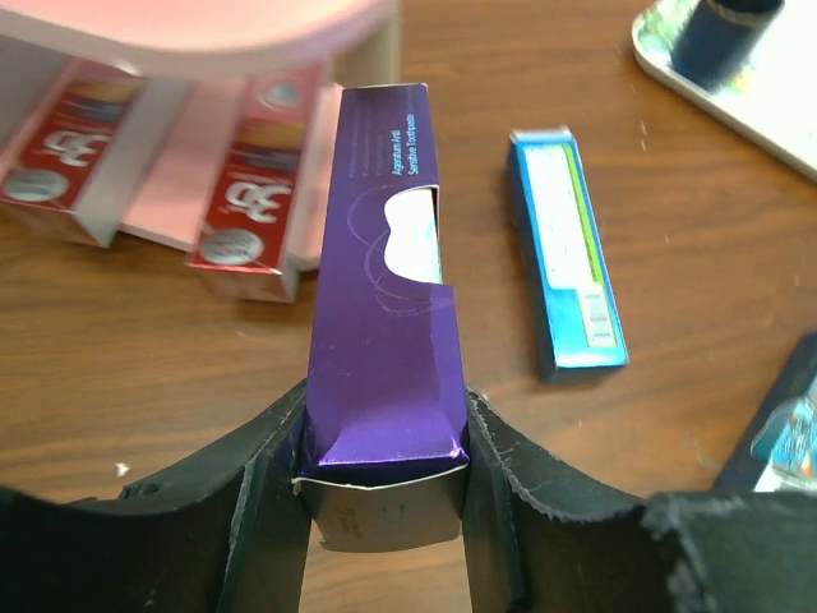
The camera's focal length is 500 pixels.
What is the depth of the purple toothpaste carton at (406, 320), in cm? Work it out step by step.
True span ≈ 3.9 cm
Opposite edges: (316, 310), (456, 326)
Apparent span = √((456 - 316)² + (326 - 310)²) = 141 px
Depth = focal length × true span / apparent span = 500 × 3.9 / 141 = 13.8 cm
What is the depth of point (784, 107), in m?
0.463
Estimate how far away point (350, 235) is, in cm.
15.7
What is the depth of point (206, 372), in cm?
33.3
